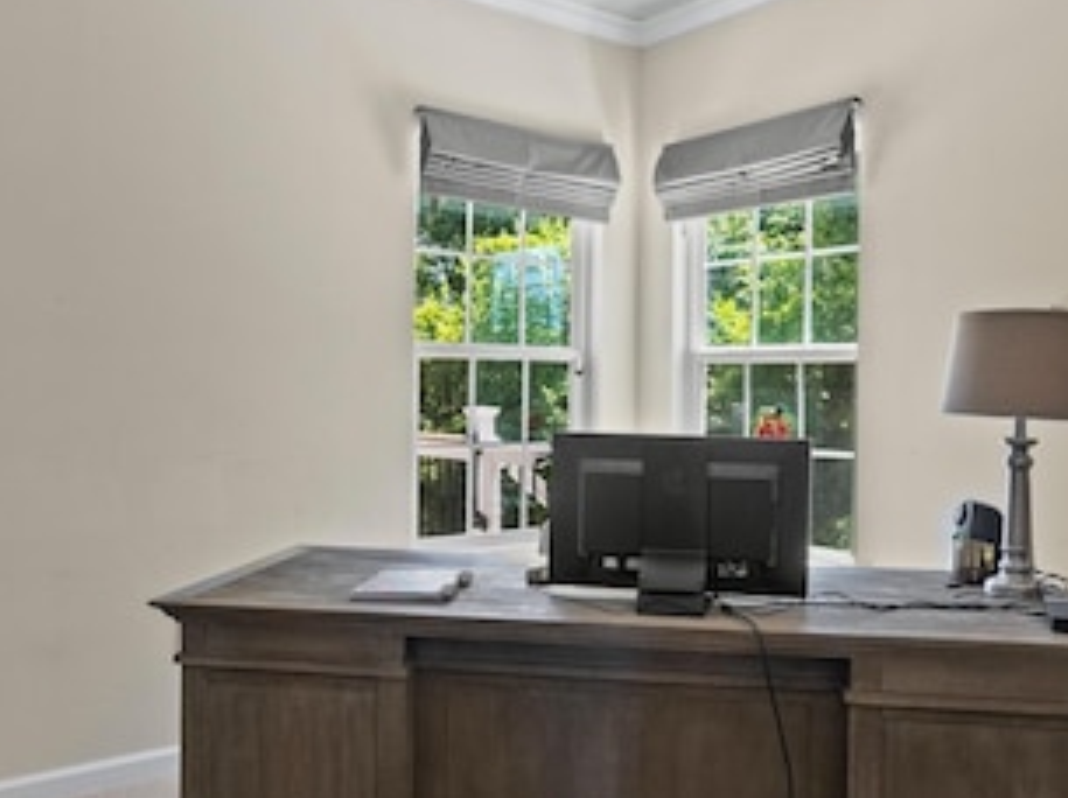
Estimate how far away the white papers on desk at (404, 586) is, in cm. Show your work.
Opposite edges: (357, 585), (469, 584)
True size ≈ 23.7 cm
Apparent size = √((469 − 357)² + (585 − 584)²) = 112 px
Focal length ≈ 1070 px
Distance from the camera = focal length × true size ÷ apparent size = 1070 × 23.7 ÷ 112 = 226.4 cm
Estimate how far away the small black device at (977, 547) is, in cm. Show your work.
Opposite edges: (980, 500), (972, 585)
True size ≈ 19.4 cm
Apparent size = √((980 − 972)² + (585 − 500)²) = 85 px
Distance from the camera = focal length × true size ÷ apparent size = 1070 × 19.4 ÷ 85 = 244.2 cm
